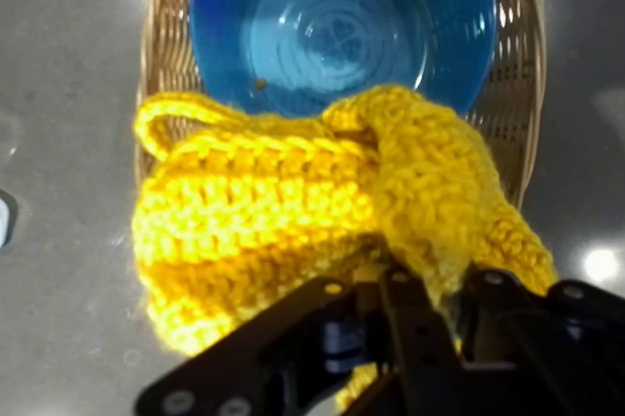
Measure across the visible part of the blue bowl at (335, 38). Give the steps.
Real size ≈ 14.0 cm
Edge pixels: (192, 45), (494, 45)
Size in pixels = 494 − 192 = 302 px
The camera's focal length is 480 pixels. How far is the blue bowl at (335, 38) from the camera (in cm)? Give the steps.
Distance from the camera = focal length × real size ÷ size in pixels = 480 × 14.0 ÷ 302 = 22.3 cm
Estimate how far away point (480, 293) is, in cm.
12.3
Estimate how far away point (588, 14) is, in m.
0.246
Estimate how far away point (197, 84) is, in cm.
23.1
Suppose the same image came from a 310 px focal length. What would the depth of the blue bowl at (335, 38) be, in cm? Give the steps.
Distance from the camera = focal length × real size ÷ size in pixels = 310 × 14.0 ÷ 302 = 14.4 cm
